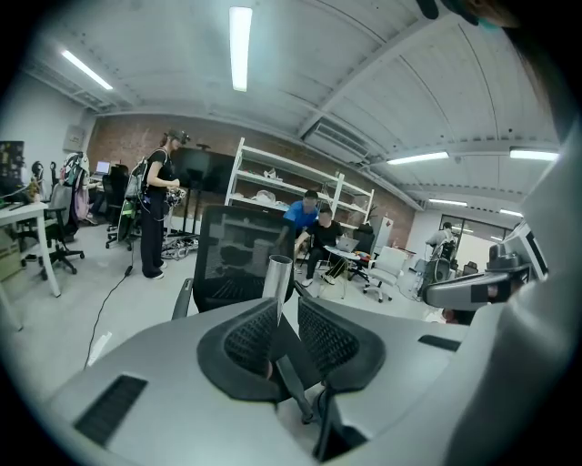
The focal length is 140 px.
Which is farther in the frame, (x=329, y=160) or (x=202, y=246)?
(x=329, y=160)

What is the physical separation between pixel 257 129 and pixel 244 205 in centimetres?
172.1

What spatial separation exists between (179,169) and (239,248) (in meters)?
2.515

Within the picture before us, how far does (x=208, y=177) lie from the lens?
2.199m

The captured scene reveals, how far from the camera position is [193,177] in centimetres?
210.0

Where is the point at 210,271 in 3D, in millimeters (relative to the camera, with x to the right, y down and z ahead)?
(-348, 175, 544)

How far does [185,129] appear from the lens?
84.44 inches

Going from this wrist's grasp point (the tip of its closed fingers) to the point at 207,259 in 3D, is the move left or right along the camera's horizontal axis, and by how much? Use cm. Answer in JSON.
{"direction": "left", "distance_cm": 36.7}

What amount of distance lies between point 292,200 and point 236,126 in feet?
6.887

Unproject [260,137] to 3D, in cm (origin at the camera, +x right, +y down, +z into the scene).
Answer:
(-66.2, -208.8, 270.2)

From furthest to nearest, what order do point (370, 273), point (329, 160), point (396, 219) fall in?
point (396, 219) → point (329, 160) → point (370, 273)

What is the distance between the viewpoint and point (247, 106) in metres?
2.250

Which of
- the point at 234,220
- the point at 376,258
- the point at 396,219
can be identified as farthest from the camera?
the point at 396,219

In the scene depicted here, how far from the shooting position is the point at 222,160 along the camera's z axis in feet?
7.195

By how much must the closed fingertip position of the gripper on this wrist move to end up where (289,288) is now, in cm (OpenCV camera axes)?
(-1.2, 25.2, 59.4)

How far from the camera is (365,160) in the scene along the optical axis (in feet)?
10.185

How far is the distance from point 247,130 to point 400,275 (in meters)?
4.212

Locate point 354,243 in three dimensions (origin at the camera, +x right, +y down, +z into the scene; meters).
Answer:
(0.890, 0.165, 1.825)

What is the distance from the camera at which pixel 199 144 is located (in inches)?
78.88

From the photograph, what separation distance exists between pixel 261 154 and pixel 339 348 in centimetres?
265.2

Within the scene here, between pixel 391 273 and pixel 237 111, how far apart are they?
464.1cm

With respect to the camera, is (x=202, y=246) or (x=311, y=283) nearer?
(x=202, y=246)

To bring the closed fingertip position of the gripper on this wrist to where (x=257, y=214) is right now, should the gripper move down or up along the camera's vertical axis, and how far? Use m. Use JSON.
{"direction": "up", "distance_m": 0.143}

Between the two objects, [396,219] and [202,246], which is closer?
[202,246]

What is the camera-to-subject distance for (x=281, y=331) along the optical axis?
0.592 m

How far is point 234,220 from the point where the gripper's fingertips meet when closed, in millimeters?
603

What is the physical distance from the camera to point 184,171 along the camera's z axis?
2018 millimetres
